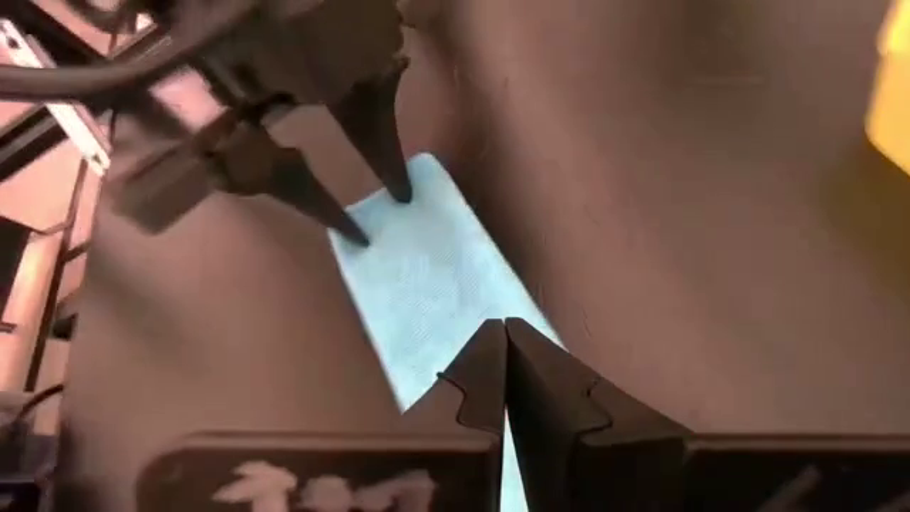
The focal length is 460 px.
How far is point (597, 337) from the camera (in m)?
0.199
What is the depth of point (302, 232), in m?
0.297
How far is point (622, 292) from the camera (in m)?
0.204
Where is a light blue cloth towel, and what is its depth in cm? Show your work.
Pixel: (431, 279)
Endpoints: (357, 307), (494, 244)
Size in pixels = √((494 − 357)² + (307 − 244)²) = 151 px
Real size ≈ 8.3 cm
Distance = focal length × real size ÷ size in pixels = 460 × 8.3 ÷ 151 = 25.3 cm
